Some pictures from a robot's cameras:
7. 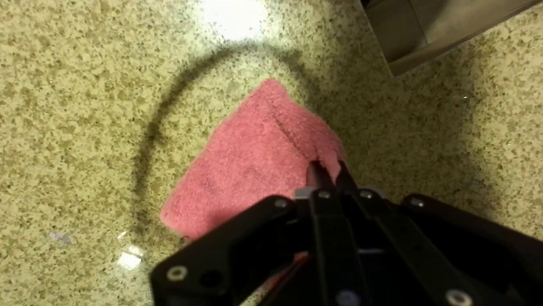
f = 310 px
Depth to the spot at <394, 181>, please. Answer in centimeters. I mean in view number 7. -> 29 cm
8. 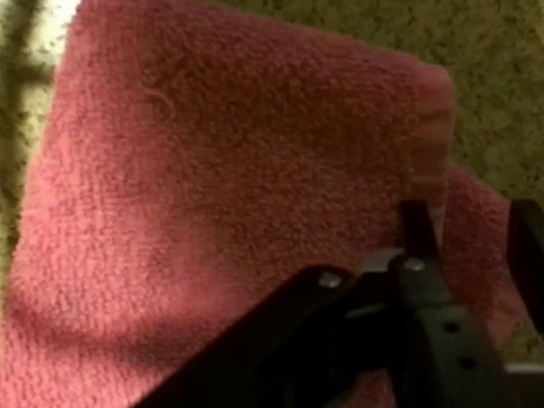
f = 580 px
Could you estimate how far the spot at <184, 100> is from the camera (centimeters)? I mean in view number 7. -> 27 cm
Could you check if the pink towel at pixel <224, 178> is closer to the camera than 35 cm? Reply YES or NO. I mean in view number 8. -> YES
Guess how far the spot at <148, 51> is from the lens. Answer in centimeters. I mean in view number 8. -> 16 cm
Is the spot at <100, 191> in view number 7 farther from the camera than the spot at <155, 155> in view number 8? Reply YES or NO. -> YES
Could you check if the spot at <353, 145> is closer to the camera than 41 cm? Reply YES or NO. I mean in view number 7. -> YES
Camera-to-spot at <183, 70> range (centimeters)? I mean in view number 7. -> 27 cm
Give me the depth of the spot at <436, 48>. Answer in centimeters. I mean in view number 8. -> 20 cm
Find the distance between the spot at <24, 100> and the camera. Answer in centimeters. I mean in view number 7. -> 26 cm
